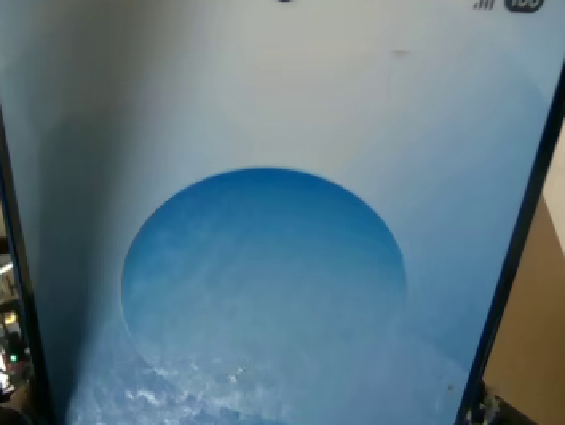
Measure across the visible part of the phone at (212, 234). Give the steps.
True size ≈ 7.4 cm
Edges: (11, 234), (524, 234)
Size in pixels = 524 − 11 = 513 px
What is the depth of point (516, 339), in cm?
88.7
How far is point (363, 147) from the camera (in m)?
0.070
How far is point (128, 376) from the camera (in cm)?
8.5
